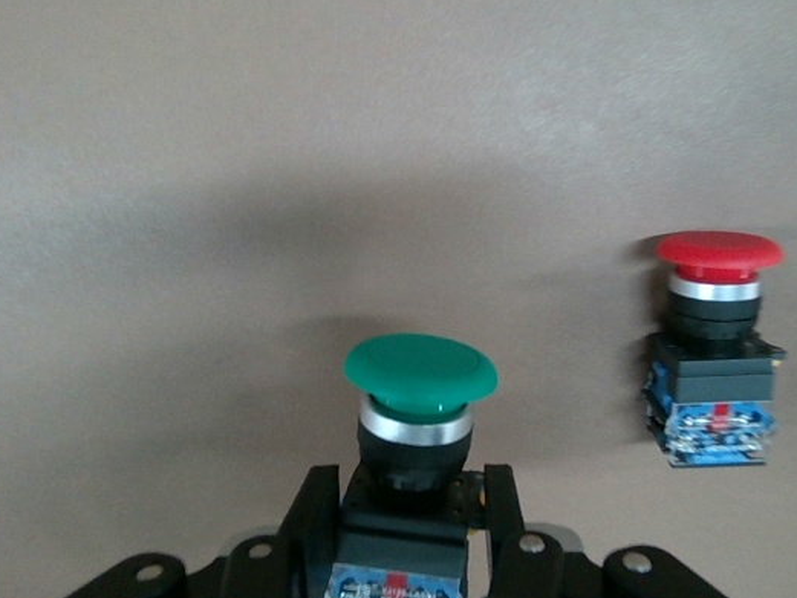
Looking at the red-capped button @ <709, 256> and the green-capped button @ <419, 373>, the camera sits closer to the green-capped button.
The green-capped button @ <419, 373> is approximately 4 cm in width.
A straight line from the red-capped button @ <709, 256> to the green-capped button @ <419, 373> would be 10 cm long.
